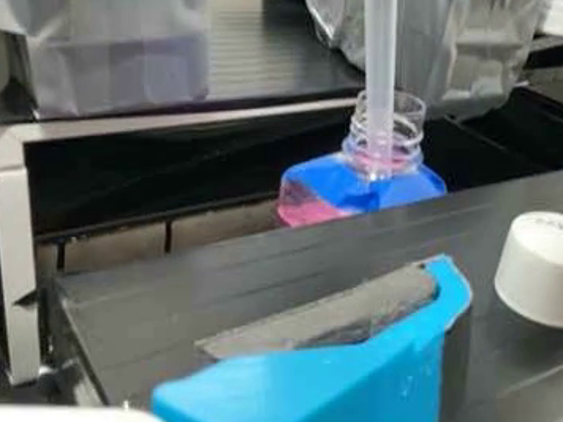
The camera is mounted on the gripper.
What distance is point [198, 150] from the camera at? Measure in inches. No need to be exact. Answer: 21 inches
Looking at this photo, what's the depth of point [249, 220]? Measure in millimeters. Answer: 511 millimeters
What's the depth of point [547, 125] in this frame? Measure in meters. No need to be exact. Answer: 0.73 meters
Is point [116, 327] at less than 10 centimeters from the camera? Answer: no
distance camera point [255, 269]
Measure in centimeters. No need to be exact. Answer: 25 centimeters
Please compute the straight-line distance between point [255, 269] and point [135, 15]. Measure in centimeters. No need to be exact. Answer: 15 centimeters
